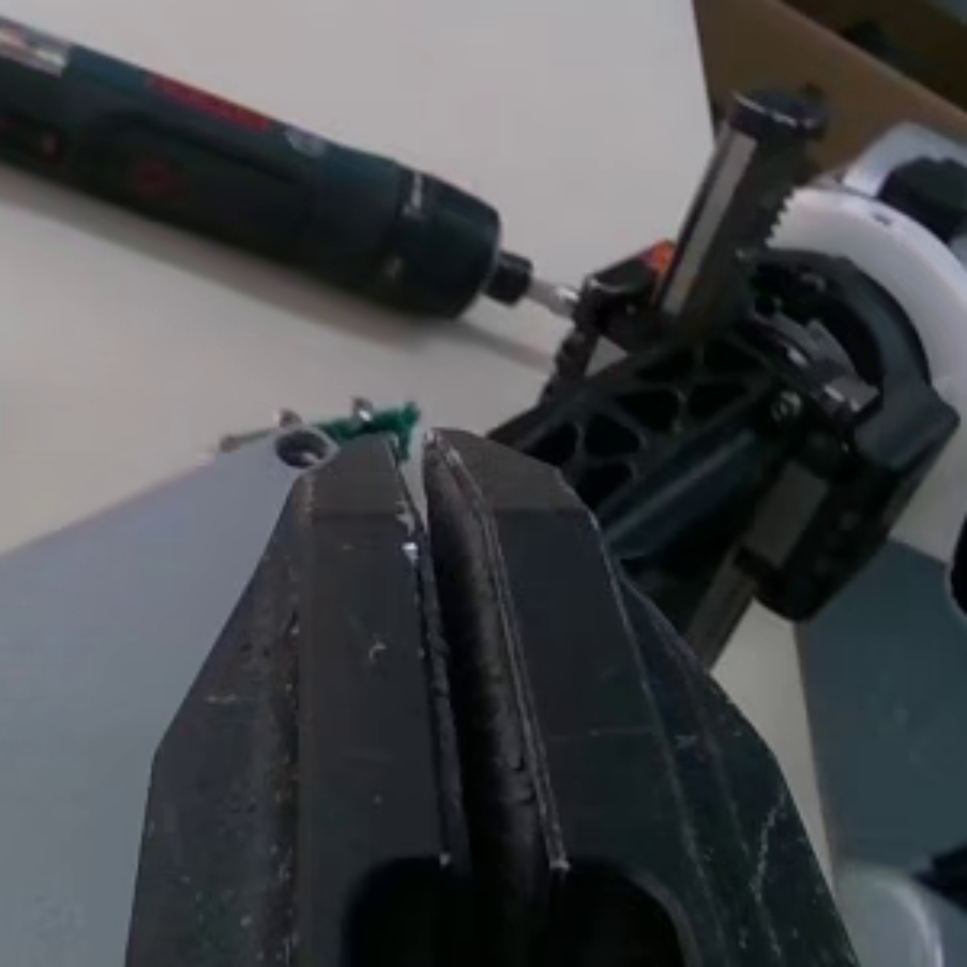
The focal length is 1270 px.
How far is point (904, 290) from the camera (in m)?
0.203
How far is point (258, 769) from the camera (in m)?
0.064
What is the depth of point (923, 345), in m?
0.201
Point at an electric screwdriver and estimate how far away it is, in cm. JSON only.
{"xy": [133, 136], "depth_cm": 32.4}
